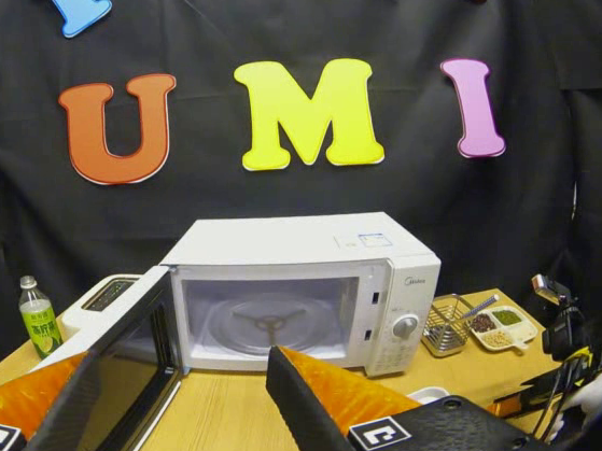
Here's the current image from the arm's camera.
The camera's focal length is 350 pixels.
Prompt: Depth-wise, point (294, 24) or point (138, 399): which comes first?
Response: point (138, 399)

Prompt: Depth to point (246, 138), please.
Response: 756mm

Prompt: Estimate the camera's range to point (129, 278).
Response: 561mm

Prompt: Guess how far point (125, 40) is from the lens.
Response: 645mm

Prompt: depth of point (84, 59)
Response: 628mm

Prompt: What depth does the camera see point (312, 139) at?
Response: 780mm

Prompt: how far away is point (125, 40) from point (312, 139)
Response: 539mm

